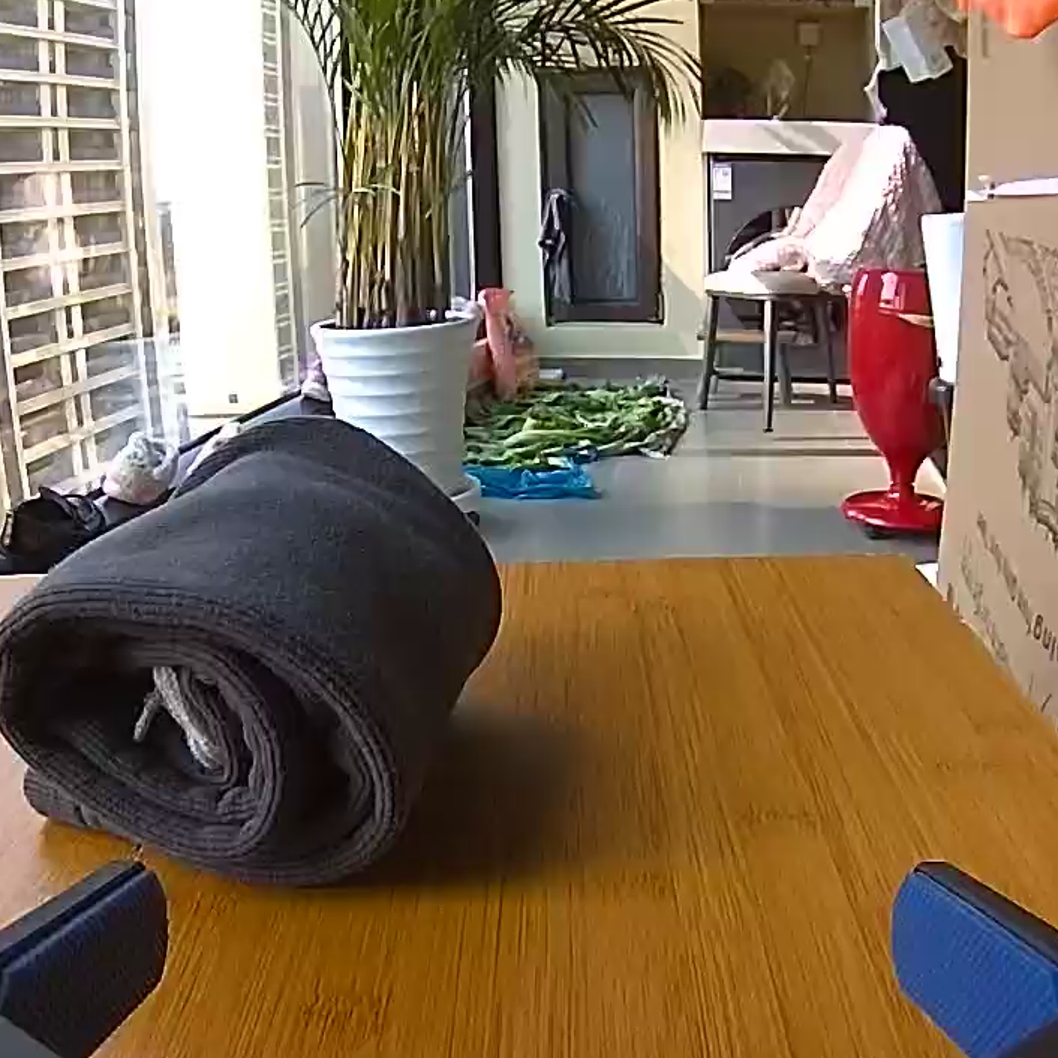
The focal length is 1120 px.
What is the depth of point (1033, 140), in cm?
58.1
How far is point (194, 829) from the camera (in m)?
0.25
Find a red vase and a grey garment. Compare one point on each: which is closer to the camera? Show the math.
Red vase: at (893, 355), depth ≈ 195.4 cm
Grey garment: at (310, 598), depth ≈ 24.4 cm
Comparison: 24.4 < 195.4
Answer: grey garment
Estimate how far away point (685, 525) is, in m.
2.24
